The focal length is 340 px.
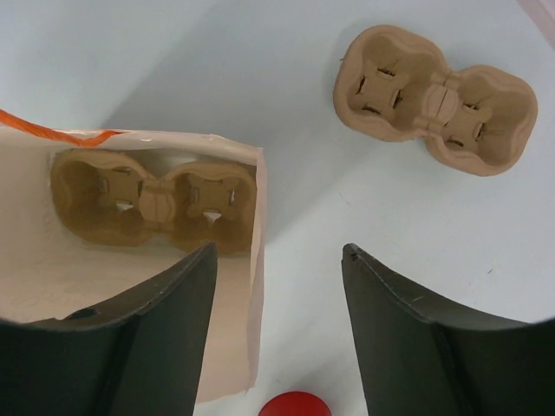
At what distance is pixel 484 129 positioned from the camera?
390 millimetres

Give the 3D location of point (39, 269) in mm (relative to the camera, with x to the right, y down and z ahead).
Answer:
(-214, 52, 296)

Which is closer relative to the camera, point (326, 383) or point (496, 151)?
point (496, 151)

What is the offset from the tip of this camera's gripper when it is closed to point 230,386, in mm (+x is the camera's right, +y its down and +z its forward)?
(-22, 64, 6)

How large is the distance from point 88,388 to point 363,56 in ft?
1.19

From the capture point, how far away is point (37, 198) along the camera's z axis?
0.33 meters

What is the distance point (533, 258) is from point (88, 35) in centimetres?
60.9

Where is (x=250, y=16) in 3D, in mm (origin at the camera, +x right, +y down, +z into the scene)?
(-35, -218, 378)

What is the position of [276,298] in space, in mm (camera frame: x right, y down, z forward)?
(-7, 111, 428)

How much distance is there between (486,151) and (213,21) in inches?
13.43

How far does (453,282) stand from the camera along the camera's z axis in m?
0.44

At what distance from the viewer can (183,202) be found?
1.213 ft

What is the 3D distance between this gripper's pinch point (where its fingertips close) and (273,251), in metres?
0.27

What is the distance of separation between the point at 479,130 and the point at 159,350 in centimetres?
42.9

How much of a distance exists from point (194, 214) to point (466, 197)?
338 mm

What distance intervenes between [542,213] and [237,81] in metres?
0.42

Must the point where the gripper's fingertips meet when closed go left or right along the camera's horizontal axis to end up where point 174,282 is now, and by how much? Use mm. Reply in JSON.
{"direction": "left", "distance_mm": 29}

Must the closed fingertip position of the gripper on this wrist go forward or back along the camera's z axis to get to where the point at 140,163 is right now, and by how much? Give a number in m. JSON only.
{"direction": "forward", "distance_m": 0.203}

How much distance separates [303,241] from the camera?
420 millimetres

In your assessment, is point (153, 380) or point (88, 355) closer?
point (88, 355)

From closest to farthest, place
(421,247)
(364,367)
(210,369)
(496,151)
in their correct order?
(364,367)
(210,369)
(496,151)
(421,247)

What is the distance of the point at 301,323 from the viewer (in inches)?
17.15

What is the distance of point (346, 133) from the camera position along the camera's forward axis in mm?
404

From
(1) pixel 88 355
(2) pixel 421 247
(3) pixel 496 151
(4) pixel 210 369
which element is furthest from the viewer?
(2) pixel 421 247

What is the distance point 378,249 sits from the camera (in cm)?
42.8

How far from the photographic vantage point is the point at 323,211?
1.364ft

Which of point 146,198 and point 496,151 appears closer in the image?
point 146,198
